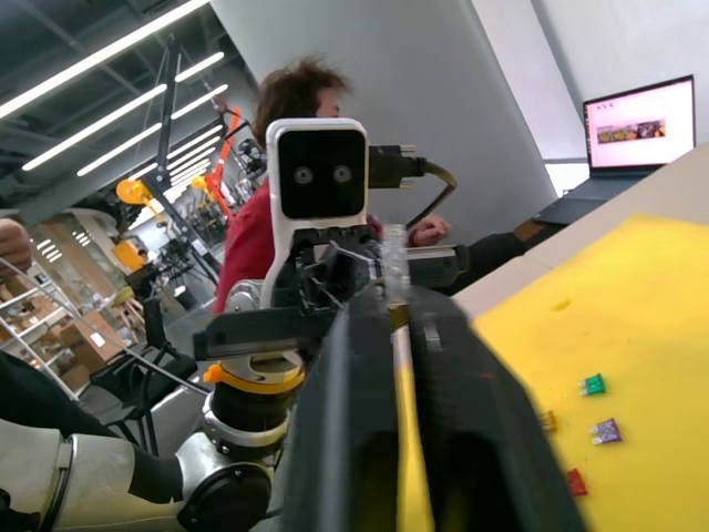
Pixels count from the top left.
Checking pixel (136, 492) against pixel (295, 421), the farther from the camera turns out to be pixel (136, 492).
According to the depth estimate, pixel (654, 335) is 36.2 cm from the camera.
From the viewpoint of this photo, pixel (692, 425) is 28.3 cm away.
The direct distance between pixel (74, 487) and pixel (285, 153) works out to 24.4 cm.
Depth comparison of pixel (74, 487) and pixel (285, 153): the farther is pixel (74, 487).
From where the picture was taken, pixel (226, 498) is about 30.2 cm away.
